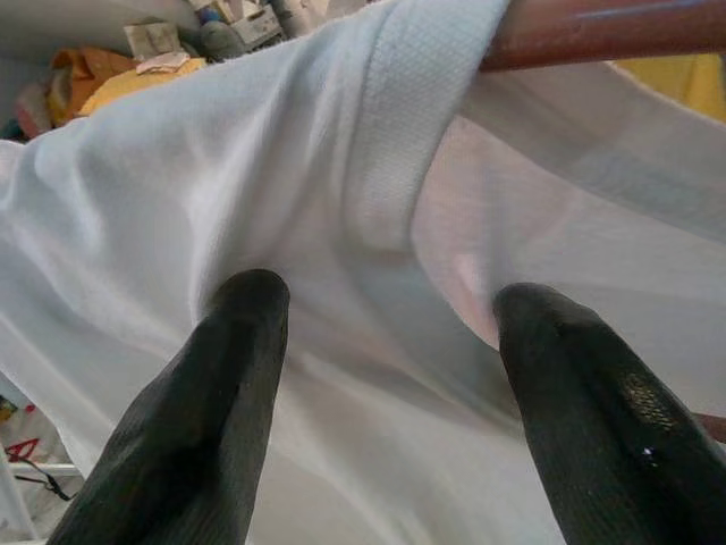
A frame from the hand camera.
Say which is nearer to the lens: the spot at pixel (321,58) or the spot at pixel (659,263).
Answer: The spot at pixel (321,58)
i need the depth for the spot at pixel (69,172)
I need it in centimeters.
Answer: Roughly 10.0 centimetres
Next, the distance between the spot at pixel (321,58) and the spot at pixel (342,191). I need it in centimeters.
Answer: Roughly 2.3 centimetres
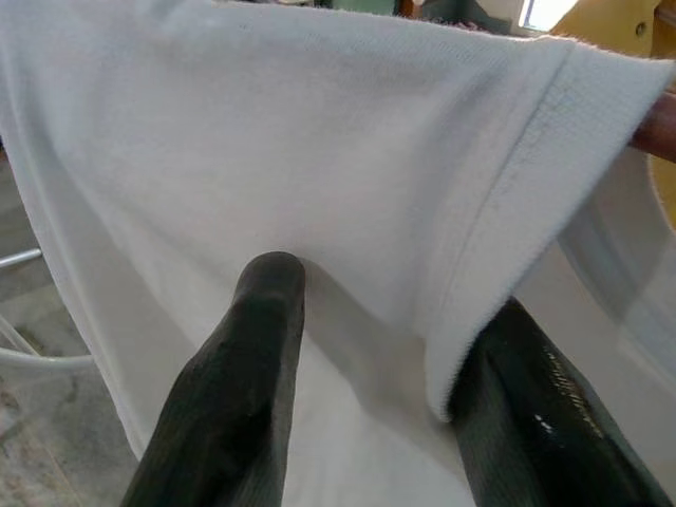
Say which is nearer to the lens: the spot at pixel (191,364) or the spot at pixel (363,401).
Answer: The spot at pixel (191,364)
i need the depth for the spot at pixel (379,313)
I need it in centimeters.
Answer: Roughly 9.6 centimetres
Next, the distance between the spot at pixel (174,174) and the spot at pixel (248,256). I need it in centimeters.
Answer: Roughly 2.7 centimetres
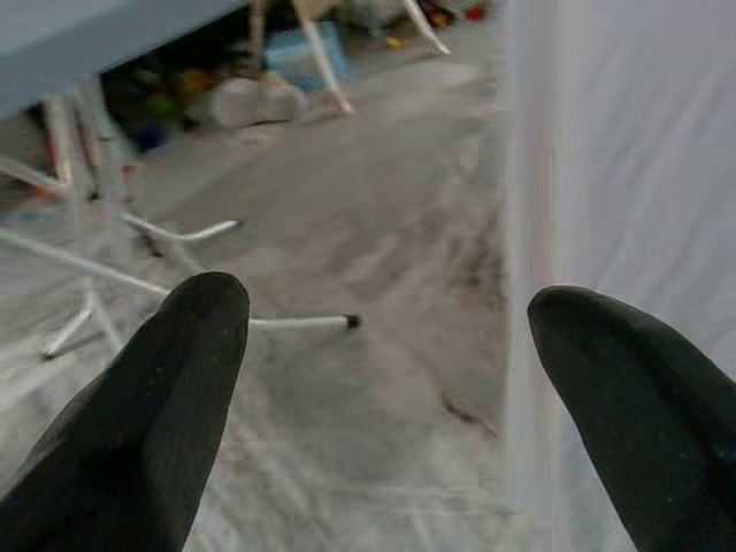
Say which is nearer to the lens: the spot at pixel (23,396) or the spot at pixel (335,459).
Answer: The spot at pixel (335,459)
i need the depth for the spot at pixel (240,476)
I need it in centimeters.
Answer: Roughly 88.0 centimetres
Next, the distance between the spot at pixel (485,507) and the spot at pixel (76,211). I need it in centimeters.
Answer: Roughly 92.9 centimetres
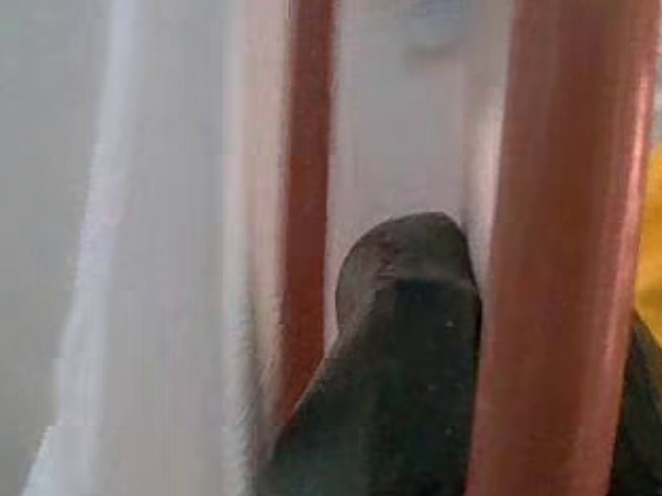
i need the depth for the spot at pixel (607,115)
I need it in centimeters.
Answer: Roughly 6.1 centimetres
Next, the distance between the spot at pixel (616,393) and the spot at pixel (444,422). I need it in centimeters.
Answer: Roughly 1.3 centimetres
